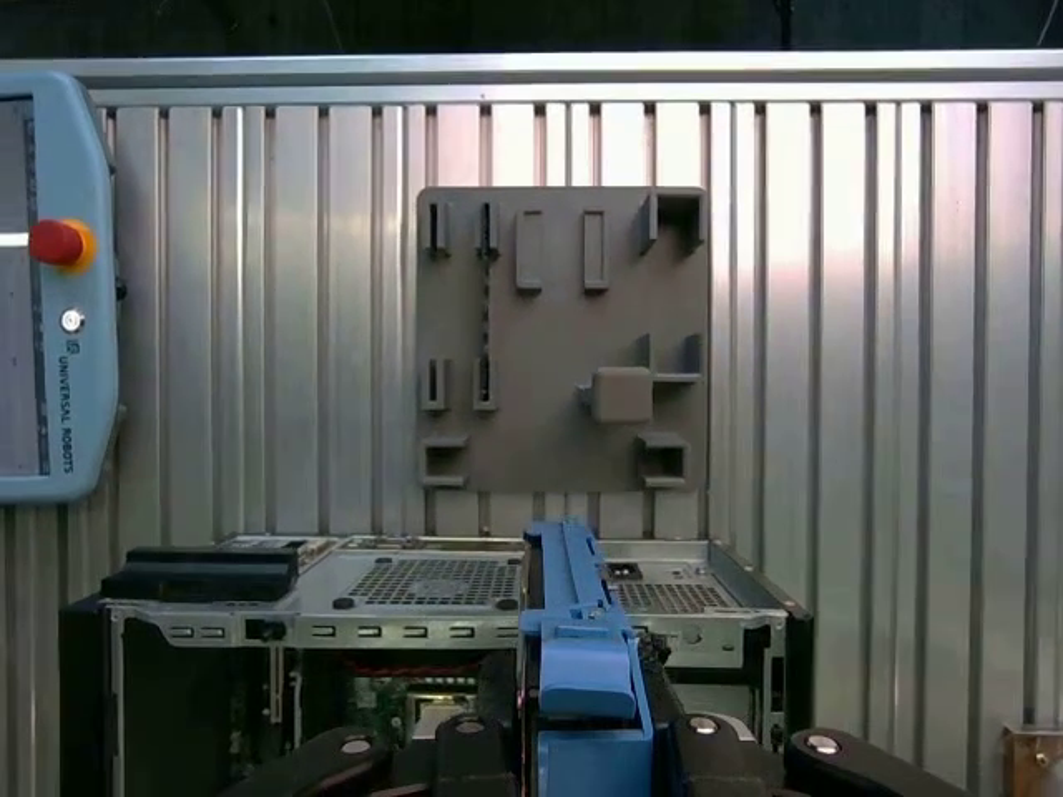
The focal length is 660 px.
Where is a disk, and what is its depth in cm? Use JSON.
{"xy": [573, 666], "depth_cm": 12.2}
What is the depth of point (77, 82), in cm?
44.3
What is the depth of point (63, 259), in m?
0.425
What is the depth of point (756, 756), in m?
0.104
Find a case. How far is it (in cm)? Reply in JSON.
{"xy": [434, 606], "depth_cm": 32.2}
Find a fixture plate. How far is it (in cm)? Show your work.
Pixel: (565, 341)
Endpoints: (560, 493), (563, 189)
Apparent size = √((563 − 560)² + (493 − 189)²) = 304 px
Physical size ≈ 21.5 cm
Distance from the camera = focal length × physical size ÷ apparent size = 660 × 21.5 ÷ 304 = 46.7 cm
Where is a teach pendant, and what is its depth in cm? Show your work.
Pixel: (50, 283)
Endpoints: (59, 73), (59, 500)
Apparent size = 500 − 73 = 427 px
Physical size ≈ 28.8 cm
Distance from the camera = focal length × physical size ÷ apparent size = 660 × 28.8 ÷ 427 = 44.5 cm
